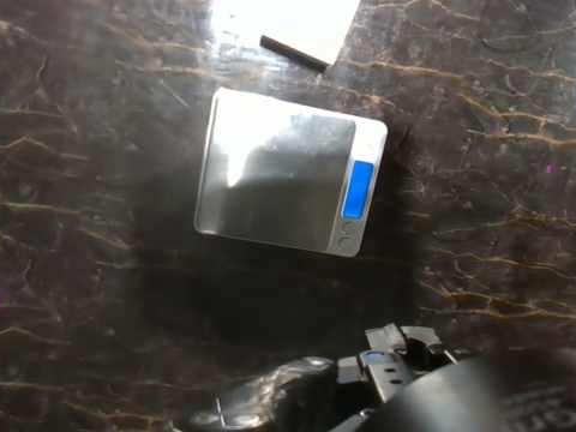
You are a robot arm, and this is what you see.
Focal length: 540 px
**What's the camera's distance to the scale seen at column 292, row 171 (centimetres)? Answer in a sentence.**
The estimated depth of the scale seen at column 292, row 171 from the camera is 40.0 cm.

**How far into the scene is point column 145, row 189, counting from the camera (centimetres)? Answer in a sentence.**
Point column 145, row 189 appears at a camera distance of 40.2 cm.

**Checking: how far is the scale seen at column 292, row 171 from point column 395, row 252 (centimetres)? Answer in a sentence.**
Measured in 3D, the distance from the scale seen at column 292, row 171 to point column 395, row 252 is 10.7 cm.

